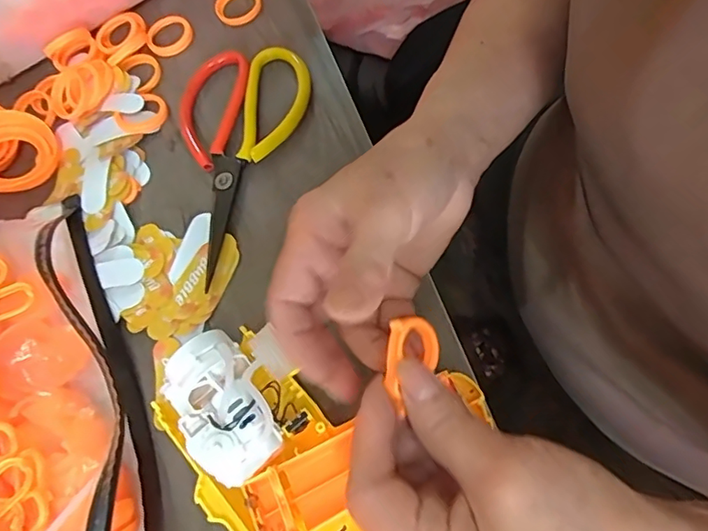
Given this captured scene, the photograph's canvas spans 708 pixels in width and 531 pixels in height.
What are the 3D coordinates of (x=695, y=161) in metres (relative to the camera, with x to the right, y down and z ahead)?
(0.128, -0.039, 0.183)

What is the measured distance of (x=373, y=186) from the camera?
0.717 feet

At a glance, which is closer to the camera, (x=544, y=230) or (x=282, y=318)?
(x=282, y=318)

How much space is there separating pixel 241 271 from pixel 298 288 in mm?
113

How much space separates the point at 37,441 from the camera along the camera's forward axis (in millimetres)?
283

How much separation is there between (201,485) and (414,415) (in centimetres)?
12.5

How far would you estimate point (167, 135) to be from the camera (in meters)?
0.379

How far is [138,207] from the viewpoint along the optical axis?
36.4cm

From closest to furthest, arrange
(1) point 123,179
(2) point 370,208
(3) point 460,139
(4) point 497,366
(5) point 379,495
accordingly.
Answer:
(5) point 379,495 → (2) point 370,208 → (3) point 460,139 → (1) point 123,179 → (4) point 497,366

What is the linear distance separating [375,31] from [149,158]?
0.395m

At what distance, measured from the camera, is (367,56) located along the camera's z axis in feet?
2.288

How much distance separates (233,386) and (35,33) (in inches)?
12.53

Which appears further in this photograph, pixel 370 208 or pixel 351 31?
pixel 351 31

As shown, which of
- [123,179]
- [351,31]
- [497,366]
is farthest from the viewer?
[351,31]

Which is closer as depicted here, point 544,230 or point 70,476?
point 70,476

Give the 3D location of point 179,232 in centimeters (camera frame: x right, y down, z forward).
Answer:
(-11.2, -2.2, 35.2)

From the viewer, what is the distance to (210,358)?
0.882ft

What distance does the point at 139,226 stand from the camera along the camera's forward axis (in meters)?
0.358

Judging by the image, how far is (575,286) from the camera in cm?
30.1

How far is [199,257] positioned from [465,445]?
0.714 ft

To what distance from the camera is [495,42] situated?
27.4 cm

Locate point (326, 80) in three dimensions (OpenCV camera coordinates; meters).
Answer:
(-0.018, -0.129, 0.361)
